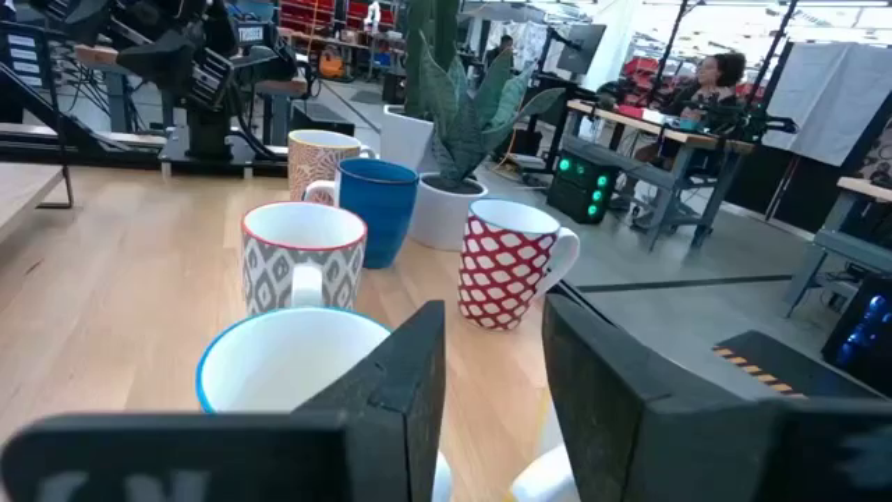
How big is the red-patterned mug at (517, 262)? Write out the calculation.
Actual size ≈ 11.7 cm
Opposite edges: (504, 330), (528, 207)
Size in the image = √((528 − 504)² + (330 − 207)²) = 125 px
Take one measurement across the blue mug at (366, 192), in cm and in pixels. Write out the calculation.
Actual size ≈ 10.3 cm
Opposite edges: (340, 163), (405, 236)
Size in the image = √((405 − 340)² + (236 − 163)²) = 98 px
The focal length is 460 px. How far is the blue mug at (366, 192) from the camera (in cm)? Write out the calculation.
Depth = focal length × actual size / size in the image = 460 × 10.3 / 98 = 48.3 cm
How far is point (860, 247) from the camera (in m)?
2.258
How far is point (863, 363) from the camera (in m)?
2.118
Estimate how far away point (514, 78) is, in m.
0.545
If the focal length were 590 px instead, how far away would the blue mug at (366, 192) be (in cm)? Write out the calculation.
Depth = focal length × actual size / size in the image = 590 × 10.3 / 98 = 62.0 cm
